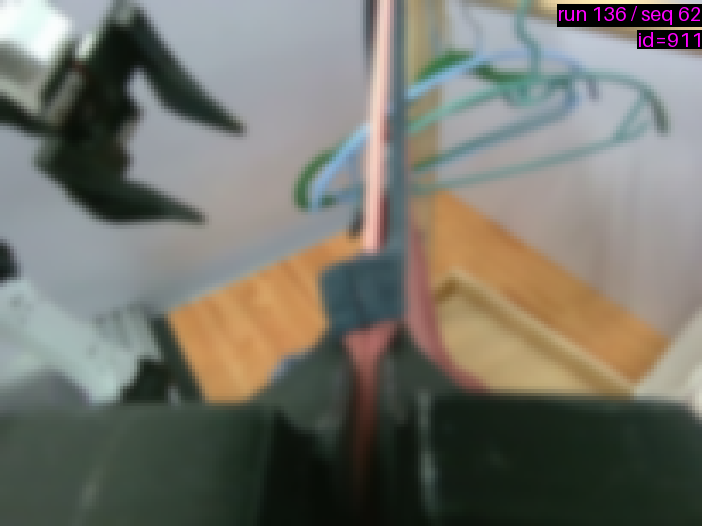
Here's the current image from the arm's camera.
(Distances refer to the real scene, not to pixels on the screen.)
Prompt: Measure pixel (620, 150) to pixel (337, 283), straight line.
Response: ~77.5 centimetres

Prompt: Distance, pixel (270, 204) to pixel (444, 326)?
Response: ~44.5 centimetres

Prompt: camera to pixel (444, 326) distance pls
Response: ~85.2 centimetres

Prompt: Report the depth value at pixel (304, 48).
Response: ~86.4 centimetres

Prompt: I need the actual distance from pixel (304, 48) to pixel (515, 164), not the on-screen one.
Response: ~46.4 centimetres

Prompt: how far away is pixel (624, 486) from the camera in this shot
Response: ~3.0 centimetres

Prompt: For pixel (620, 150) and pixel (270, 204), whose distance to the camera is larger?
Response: Pixel (270, 204)

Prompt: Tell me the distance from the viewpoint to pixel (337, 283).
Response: ~10.8 centimetres

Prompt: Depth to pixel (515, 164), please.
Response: ~93.1 centimetres

